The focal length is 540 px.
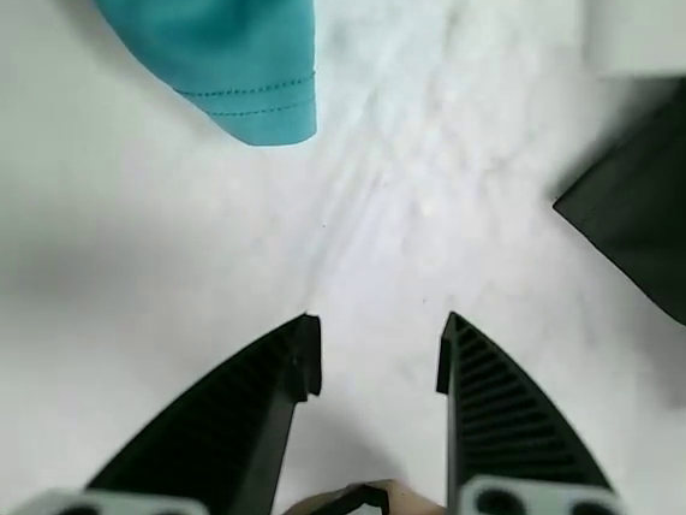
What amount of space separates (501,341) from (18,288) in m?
0.20

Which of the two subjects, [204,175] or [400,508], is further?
[400,508]

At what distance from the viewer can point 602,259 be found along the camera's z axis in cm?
21.5

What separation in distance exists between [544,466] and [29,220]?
198mm

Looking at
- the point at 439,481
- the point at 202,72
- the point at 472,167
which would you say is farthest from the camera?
the point at 439,481

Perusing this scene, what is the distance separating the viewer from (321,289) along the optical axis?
22.0 cm

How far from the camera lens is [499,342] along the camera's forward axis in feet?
0.76

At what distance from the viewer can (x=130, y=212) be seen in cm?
20.5

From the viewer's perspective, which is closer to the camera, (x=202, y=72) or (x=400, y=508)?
(x=202, y=72)

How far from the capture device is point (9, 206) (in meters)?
0.20

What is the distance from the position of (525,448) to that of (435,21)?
13.8 centimetres

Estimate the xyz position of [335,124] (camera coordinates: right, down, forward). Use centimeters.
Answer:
(-0.3, -4.7, 19.0)

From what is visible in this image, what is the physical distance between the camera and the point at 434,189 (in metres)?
0.20

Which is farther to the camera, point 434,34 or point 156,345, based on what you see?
point 156,345

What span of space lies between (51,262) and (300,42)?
134 mm

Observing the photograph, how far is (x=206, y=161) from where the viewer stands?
19.6cm

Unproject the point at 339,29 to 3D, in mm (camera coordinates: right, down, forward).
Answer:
(-1, -74, 176)

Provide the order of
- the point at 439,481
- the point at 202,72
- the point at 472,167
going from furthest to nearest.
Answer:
1. the point at 439,481
2. the point at 472,167
3. the point at 202,72

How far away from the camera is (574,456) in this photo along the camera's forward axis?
0.09m

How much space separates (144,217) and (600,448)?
0.23 metres

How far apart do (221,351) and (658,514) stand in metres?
0.24

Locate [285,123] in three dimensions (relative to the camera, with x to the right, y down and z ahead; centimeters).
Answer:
(-1.7, -4.0, 16.3)

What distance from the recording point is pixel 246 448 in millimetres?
92
